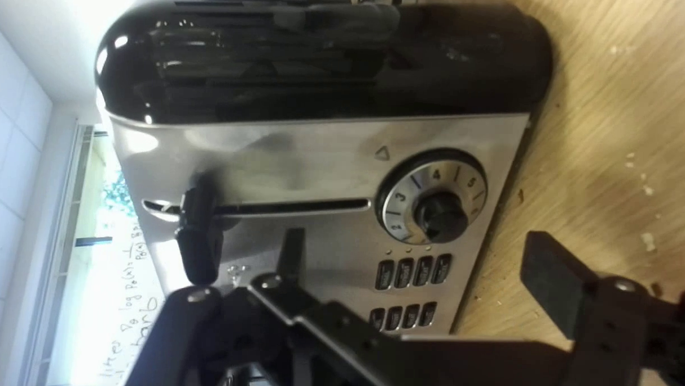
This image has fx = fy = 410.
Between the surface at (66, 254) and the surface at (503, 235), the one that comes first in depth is the surface at (503, 235).
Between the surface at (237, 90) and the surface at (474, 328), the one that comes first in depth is the surface at (237, 90).
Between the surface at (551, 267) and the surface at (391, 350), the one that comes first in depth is the surface at (391, 350).
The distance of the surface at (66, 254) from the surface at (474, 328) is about 117.7 inches.
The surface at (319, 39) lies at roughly 5.7 inches from the camera.
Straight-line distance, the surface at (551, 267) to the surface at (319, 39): 4.4 inches.
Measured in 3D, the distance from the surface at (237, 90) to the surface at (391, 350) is 3.9 inches.
